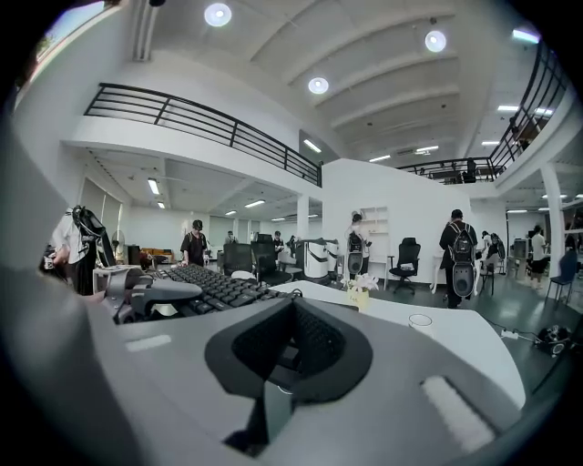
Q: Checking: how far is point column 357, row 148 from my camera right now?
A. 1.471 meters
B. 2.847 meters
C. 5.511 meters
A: C.
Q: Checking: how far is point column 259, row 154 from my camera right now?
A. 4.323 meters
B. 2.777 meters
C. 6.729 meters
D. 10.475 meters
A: B.
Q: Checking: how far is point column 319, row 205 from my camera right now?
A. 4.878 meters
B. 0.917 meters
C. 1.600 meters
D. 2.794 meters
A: A.
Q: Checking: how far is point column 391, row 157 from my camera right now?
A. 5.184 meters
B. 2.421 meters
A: A.
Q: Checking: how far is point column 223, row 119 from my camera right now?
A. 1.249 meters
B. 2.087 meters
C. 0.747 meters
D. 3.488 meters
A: B.
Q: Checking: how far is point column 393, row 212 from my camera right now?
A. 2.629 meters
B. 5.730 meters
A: A.
